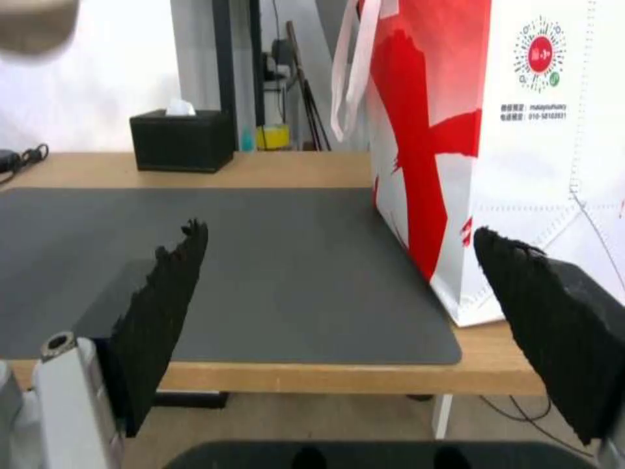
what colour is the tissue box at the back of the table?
the tissue box is black.

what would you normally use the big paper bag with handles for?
carrying things around

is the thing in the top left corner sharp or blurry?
pretty blurry

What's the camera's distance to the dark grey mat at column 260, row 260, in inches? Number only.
17.2

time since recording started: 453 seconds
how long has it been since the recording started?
it's been 453 seconds since the recording started.

